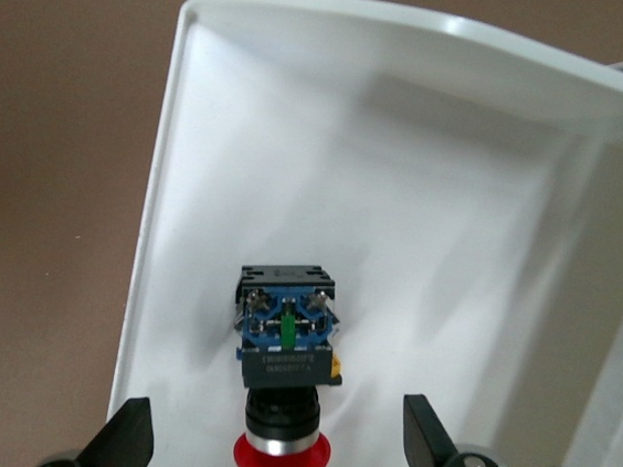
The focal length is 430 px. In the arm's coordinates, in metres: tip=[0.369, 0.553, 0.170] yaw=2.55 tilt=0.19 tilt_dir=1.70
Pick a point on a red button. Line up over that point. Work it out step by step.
Red button: pixel (282, 423)
Going straight down, the gripper lands at: (278, 403)
Offset right in the image ~ 0.001 m
Offset up in the image ~ -0.007 m
Image right, in the arm's axes = (cos(yaw), sin(yaw)) = (cos(2.55), sin(2.55)) = (-0.830, 0.558)
Image up, in the arm's axes = (-sin(yaw), cos(yaw)) = (-0.558, -0.830)
Move = offset right * image right + offset up * image up = 0.001 * (-0.830, 0.558) + (-0.007) * (-0.558, -0.830) = (0.003, 0.006) m
Goal = tip + move = (0.369, 0.553) + (0.003, 0.006) = (0.372, 0.559) m
Distance to move = sqrt(0.003**2 + 0.006**2) = 0.007 m
Lined up before the move (within 0.02 m)? 0.007 < 0.02, so yes
